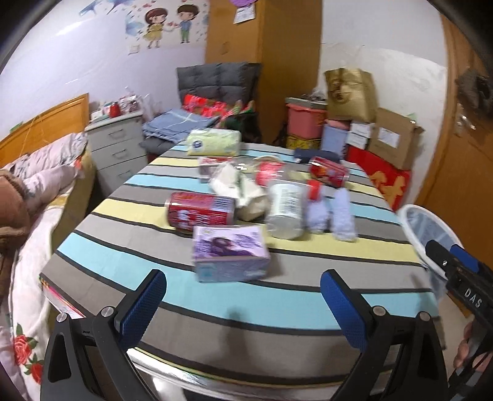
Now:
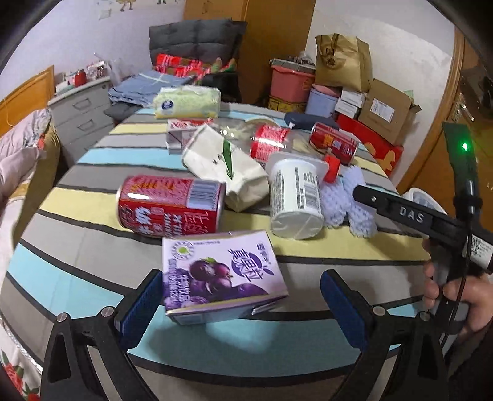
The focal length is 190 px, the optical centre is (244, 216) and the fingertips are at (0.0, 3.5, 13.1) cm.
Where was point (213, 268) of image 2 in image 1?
[224, 241]
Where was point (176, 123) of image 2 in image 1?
[205, 159]
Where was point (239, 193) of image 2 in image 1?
[247, 207]
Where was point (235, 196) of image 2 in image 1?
[245, 210]
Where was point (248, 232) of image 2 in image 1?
[248, 225]
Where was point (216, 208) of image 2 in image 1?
[229, 212]
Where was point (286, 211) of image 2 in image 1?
[274, 215]
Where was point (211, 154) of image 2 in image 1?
[229, 182]
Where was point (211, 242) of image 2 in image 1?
[224, 229]
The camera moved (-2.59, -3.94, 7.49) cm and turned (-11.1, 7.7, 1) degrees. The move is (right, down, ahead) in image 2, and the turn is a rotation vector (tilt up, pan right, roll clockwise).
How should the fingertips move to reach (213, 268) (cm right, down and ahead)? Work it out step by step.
Same point in image 1: (224, 241)
Lens distortion: small
With the camera's turn undone = (224, 241) rotated by (11.1, -7.7, -1) degrees = (198, 205)
Shift in y = 205 - 268 = -63 px
Pixels from centre = 205 - 216 = -11 px
Depth = (focal length × move down - pixels from centre × move ahead) / shift = (190 × (-3.94) - (-11) × 7.49) / (-63) = (-748.6 - (-82.39)) / (-63) = -666.21 / (-63) = 10.6 cm
Right of the camera = (x - centre x) × depth / focal length = (213 - 244) × 10.6 / 190 = -1.7 cm
Down from the camera = (y - centre y) × depth / focal length = (268 - 216) × 10.6 / 190 = 2.9 cm
From the fingertips = (right, down, depth) - fingertips = (-1.7, 2.9, 10.6) - (0.0, 3.5, 13.1) = (-1.7, -0.6, -2.5) cm
Between the fingers? maybe
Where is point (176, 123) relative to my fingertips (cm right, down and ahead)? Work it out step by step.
Same point in image 1: (205, 159)
Lens distortion: too large to triangulate
Depth ≈ 23.0 cm
Right of the camera ≈ -9.5 cm
Down from the camera ≈ -13.0 cm
From the fingertips = (right, down, depth) - fingertips = (-9.5, -13.0, 23.0) - (0.0, 3.5, 13.1) = (-9.5, -16.5, 9.9) cm
Between the fingers? no
